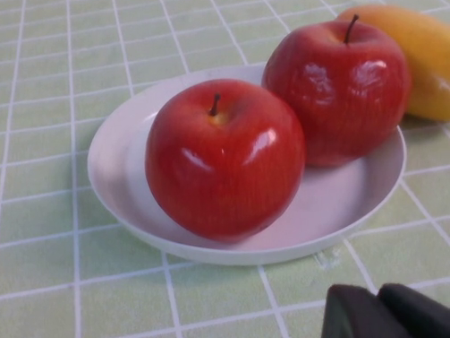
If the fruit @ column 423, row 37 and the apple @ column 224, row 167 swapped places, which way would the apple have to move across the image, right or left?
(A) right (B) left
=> A
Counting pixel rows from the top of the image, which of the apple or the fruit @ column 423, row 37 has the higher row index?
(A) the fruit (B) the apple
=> B
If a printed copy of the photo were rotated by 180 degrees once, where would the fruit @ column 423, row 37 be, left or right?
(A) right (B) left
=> B
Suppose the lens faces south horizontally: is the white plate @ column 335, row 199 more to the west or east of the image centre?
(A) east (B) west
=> B
